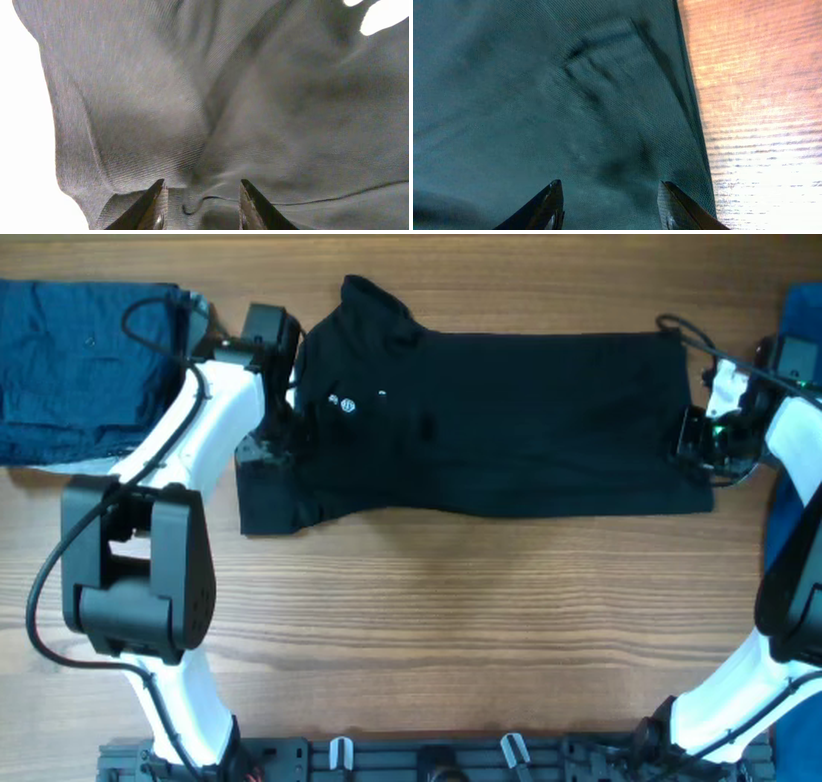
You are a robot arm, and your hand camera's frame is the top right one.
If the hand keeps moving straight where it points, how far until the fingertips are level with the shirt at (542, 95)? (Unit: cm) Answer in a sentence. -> Ignoring sideways offset, the shirt at (542, 95) is ahead of the fingertips along the tool axis by 3.9 centimetres.
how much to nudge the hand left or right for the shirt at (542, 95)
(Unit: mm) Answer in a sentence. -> The lateral shift required before the jaws line up with the shirt at (542, 95) is 42 millimetres left.
